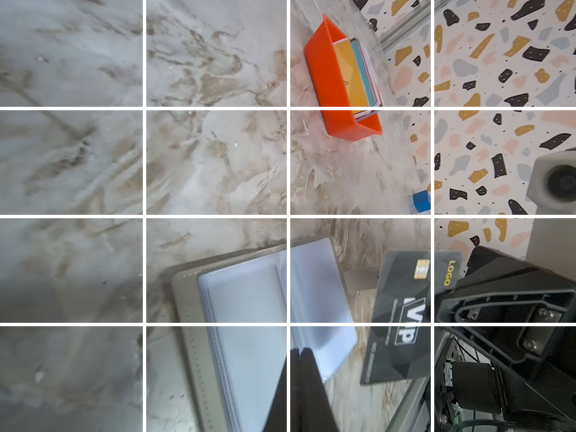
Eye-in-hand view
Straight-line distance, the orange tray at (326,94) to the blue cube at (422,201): thirty-four centimetres.
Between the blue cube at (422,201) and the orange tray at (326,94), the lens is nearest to the orange tray.
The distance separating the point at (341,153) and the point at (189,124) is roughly twenty-one centimetres.
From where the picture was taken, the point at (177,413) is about twelve centimetres away.
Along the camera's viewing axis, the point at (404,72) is seventy-three centimetres out.
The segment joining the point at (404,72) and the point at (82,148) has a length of eighty-four centimetres.
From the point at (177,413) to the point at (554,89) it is eighty-four centimetres.
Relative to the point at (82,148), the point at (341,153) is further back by twenty centimetres.
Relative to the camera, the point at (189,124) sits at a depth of seventeen centimetres.
